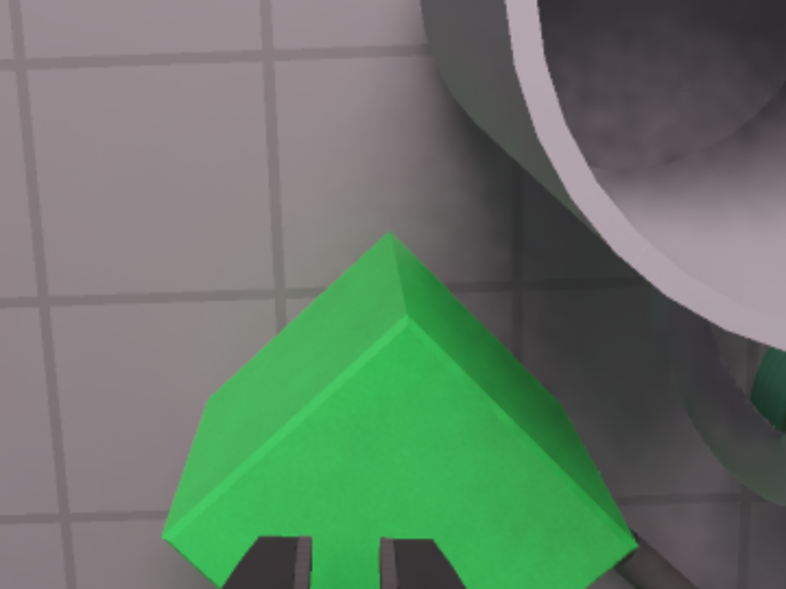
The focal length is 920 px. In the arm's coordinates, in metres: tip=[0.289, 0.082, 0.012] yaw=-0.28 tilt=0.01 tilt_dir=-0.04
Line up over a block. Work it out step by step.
Block: at (396, 459)
Where the gripper would land: (345, 461)
Error right in the picture ≈ 0.008 m
Error up in the picture ≈ 0.000 m
Picture right, in the arm's axes = (cos(yaw), sin(yaw)) = (cos(-0.28), sin(-0.28)) = (0.961, -0.276)
Picture up, in the arm's axes = (-sin(yaw), cos(yaw)) = (0.276, 0.961)
Move = error right * picture right + error up * picture up = 0.008 * (0.961, -0.276) + 0.000 * (0.276, 0.961) = (0.008, -0.002) m
New position = tip + move = (0.289, 0.082) + (0.008, -0.002) = (0.297, 0.080) m
Length of the move = sqrt(0.008^2 + (-0.002)^2) = 0.008 m
Lined up before the move (within 0.02 m)? 0.008 < 0.02, so yes
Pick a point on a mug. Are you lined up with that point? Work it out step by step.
Mug: at (771, 14)
Where the gripper would land: (345, 461)
Error right in the picture ≈ 0.085 m
Error up in the picture ≈ 0.071 m
Picture right, in the arm's axes = (cos(yaw), sin(yaw)) = (cos(-0.28), sin(-0.28)) = (0.961, -0.276)
Picture up, in the arm's axes = (-sin(yaw), cos(yaw)) = (0.276, 0.961)
Move = error right * picture right + error up * picture up = 0.085 * (0.961, -0.276) + 0.071 * (0.276, 0.961) = (0.101, 0.045) m
New position = tip + move = (0.289, 0.082) + (0.101, 0.045) = (0.390, 0.127) m
Length of the move = sqrt(0.101^2 + 0.045^2) = 0.111 m
Lined up (within 0.02 m)? 0.111 >= 0.02, so no
